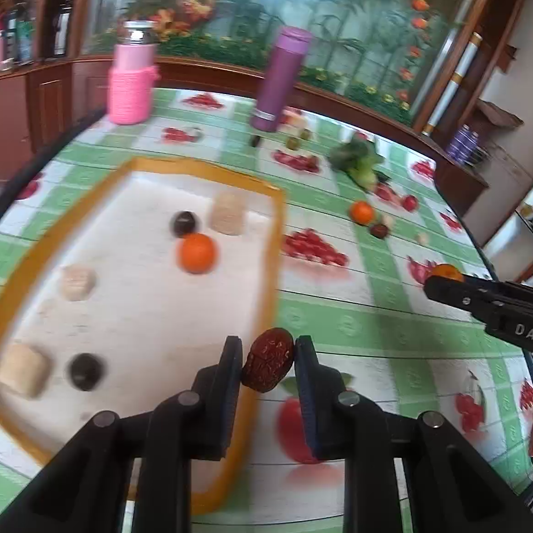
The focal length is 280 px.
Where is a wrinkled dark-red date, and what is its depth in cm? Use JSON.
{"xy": [268, 359], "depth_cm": 10.9}
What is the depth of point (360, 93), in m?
1.153
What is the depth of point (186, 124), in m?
0.440
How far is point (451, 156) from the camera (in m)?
1.243
